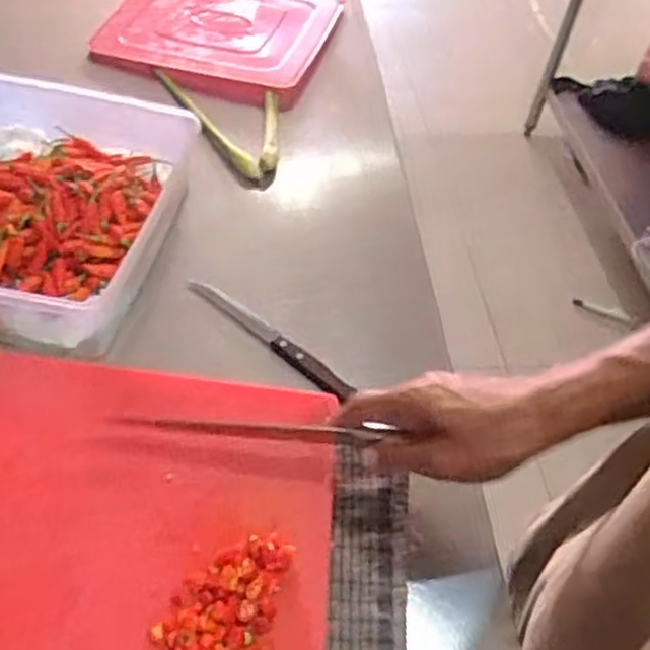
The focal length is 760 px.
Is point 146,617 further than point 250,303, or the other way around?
point 250,303

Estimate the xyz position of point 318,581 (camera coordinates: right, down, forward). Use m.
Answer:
(-0.005, 0.179, 0.541)

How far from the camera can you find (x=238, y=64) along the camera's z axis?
3.153 ft

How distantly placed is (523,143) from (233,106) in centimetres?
173.8

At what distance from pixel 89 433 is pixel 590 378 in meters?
0.355

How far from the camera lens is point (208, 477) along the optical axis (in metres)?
0.576

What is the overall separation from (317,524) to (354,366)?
0.182 m

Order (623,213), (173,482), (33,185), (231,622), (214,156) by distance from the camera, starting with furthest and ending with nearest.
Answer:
1. (623,213)
2. (214,156)
3. (33,185)
4. (173,482)
5. (231,622)

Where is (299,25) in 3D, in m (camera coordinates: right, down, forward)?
(-0.035, -0.418, 1.037)

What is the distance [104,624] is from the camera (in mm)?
505

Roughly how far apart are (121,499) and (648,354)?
371 mm

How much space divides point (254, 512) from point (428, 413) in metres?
0.157

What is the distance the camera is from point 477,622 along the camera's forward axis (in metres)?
0.554

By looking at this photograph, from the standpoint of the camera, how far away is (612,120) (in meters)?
2.072

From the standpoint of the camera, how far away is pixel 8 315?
64.4 cm

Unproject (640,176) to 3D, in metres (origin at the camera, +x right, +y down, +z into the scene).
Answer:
(0.828, -0.391, 2.020)

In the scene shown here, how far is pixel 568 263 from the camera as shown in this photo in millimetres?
2018

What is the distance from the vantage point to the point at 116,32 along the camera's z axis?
0.968 m

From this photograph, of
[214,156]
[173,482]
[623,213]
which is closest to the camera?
[173,482]

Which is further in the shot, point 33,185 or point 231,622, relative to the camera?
point 33,185

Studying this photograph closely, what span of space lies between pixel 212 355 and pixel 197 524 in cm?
16.4

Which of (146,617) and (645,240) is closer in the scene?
(146,617)

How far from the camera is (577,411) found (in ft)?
1.560
